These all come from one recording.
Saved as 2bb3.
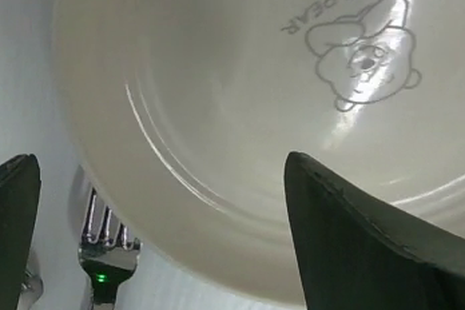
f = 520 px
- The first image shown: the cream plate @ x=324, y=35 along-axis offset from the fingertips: 0.05 m
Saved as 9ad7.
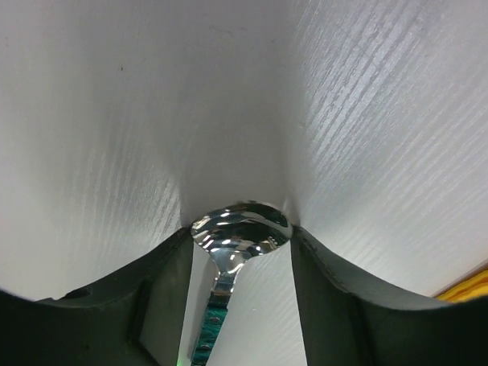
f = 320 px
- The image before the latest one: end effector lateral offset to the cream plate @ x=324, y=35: 0.06 m to the right
